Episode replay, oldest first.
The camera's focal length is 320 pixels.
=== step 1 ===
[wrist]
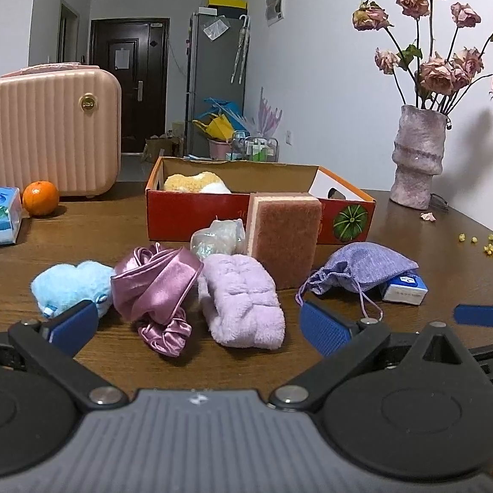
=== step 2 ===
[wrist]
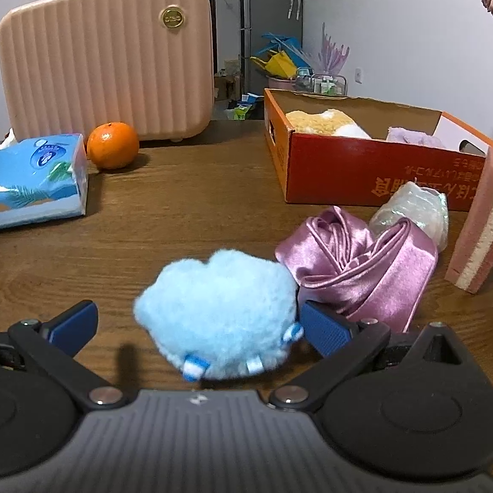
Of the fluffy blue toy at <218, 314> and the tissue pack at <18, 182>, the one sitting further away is the tissue pack.
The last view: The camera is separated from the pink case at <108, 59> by 360 mm.
